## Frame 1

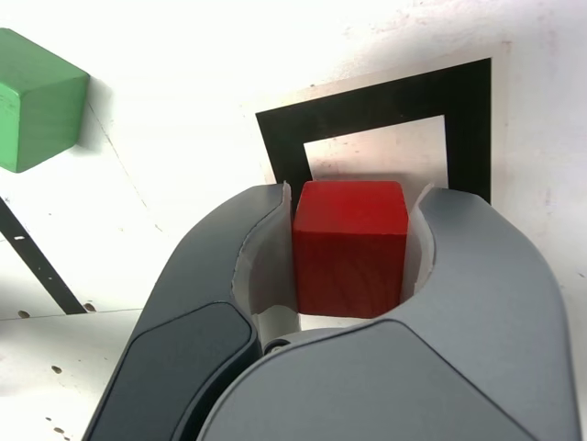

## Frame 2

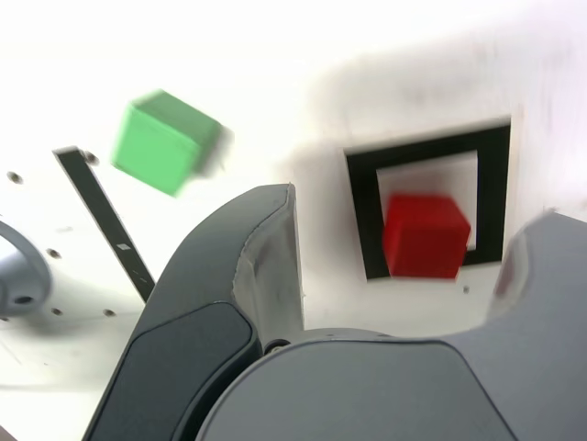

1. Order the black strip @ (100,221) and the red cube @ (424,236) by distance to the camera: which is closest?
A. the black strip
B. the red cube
B.
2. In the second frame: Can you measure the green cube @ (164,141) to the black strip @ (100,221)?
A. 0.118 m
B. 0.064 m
A.
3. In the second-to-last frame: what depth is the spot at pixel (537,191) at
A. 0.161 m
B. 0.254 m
A.
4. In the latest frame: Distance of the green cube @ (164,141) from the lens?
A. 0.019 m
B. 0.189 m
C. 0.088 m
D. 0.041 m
B.
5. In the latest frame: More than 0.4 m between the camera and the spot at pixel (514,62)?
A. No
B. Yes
A.
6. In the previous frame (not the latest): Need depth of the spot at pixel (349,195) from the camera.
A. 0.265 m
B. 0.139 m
B.
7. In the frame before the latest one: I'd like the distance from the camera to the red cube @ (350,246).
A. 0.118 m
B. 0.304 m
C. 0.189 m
A.
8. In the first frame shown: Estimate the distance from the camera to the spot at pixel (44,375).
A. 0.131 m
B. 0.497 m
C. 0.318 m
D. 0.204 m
C.
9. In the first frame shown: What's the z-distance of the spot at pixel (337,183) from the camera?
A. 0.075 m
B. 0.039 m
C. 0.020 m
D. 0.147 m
D.
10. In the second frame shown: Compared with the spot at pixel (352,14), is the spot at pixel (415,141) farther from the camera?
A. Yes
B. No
A.
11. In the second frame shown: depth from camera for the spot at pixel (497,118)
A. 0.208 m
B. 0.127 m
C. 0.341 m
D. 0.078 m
A.
